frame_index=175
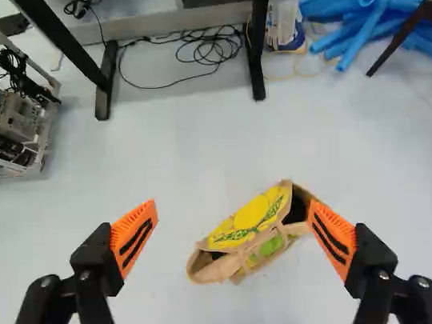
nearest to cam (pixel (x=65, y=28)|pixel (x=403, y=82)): Pixel (x=65, y=28)
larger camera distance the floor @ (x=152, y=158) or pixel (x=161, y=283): The floor @ (x=152, y=158)
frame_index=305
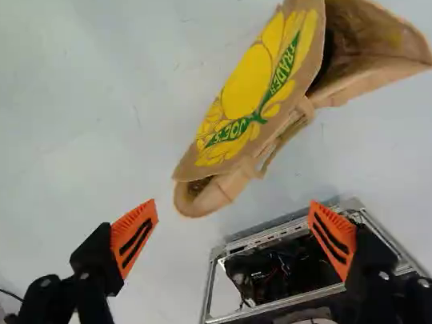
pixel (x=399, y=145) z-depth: 564 millimeters
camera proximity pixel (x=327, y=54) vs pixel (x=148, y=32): Pixel (x=327, y=54)
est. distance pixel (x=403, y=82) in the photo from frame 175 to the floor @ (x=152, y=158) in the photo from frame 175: 1447 millimeters
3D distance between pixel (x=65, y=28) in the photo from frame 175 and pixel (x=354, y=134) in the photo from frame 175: 1393 millimeters
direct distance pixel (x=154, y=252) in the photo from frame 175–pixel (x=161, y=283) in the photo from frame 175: 128 millimeters
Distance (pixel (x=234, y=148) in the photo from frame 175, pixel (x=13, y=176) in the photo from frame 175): 1101 millimeters
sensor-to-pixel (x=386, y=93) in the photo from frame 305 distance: 518 millimeters
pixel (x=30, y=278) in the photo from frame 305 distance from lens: 1013 millimeters
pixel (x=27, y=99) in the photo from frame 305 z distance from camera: 659 millimeters
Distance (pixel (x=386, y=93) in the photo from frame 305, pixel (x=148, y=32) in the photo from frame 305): 699 millimeters
